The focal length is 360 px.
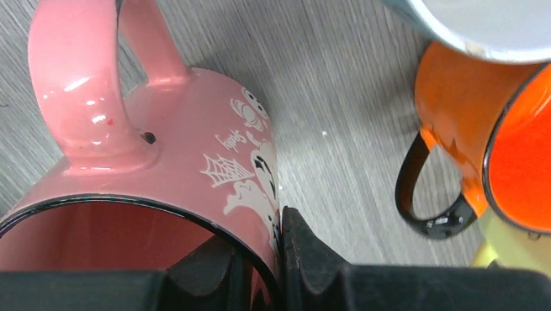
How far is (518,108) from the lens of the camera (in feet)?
0.68

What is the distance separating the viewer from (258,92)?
0.676 ft

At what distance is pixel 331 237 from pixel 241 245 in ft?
0.56

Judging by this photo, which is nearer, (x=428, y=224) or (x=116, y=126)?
(x=116, y=126)

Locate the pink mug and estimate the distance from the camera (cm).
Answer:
(192, 155), 10.5 cm

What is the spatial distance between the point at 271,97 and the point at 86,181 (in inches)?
5.33

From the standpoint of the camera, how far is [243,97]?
162 millimetres

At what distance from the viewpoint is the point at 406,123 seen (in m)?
0.22

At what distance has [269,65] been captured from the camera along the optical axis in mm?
199

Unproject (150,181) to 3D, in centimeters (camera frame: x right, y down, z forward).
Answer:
(-3.1, 0.6, 9.0)

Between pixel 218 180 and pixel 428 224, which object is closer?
pixel 218 180

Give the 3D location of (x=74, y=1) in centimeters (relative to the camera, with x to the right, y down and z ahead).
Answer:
(-4.4, -3.4, 8.0)

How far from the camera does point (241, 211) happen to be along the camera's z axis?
10.0 cm

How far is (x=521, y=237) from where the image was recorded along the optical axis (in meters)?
0.19

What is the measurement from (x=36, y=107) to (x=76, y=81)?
0.16 meters

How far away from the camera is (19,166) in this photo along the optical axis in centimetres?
22.2

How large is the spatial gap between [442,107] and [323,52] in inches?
2.64
